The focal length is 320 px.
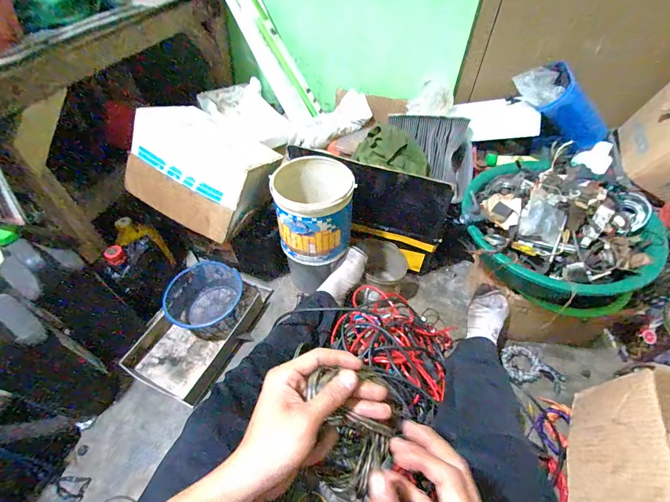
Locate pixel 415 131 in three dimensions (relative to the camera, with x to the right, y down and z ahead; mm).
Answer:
(203, -302, 817)

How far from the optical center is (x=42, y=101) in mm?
561

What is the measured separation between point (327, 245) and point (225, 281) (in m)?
0.343

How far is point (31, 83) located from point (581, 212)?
0.957m

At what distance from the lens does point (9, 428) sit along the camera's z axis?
0.605 m

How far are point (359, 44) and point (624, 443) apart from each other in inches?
42.32

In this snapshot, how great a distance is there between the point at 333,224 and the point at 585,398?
624mm

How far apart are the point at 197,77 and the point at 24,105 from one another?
18.40 inches

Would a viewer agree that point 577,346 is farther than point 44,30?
Yes

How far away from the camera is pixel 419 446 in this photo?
0.269m

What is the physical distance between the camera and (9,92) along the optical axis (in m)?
0.511

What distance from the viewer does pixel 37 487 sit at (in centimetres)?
65.0

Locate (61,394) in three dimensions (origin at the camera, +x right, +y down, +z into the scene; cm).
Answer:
(-57.1, 29.9, 67.4)

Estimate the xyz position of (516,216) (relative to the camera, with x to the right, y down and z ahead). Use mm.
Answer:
(340, -64, 606)

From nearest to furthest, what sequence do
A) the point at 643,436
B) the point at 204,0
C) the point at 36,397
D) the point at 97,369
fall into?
the point at 643,436 → the point at 36,397 → the point at 97,369 → the point at 204,0

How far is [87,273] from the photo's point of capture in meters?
0.702

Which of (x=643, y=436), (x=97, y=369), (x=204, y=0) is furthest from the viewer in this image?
(x=204, y=0)

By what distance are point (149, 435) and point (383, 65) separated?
1.128 meters

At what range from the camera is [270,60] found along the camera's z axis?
0.906 metres

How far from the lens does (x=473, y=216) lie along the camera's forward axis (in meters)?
0.642

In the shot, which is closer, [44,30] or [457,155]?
[44,30]

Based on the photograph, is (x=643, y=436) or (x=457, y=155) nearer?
(x=643, y=436)

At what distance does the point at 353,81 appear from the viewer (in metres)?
0.997
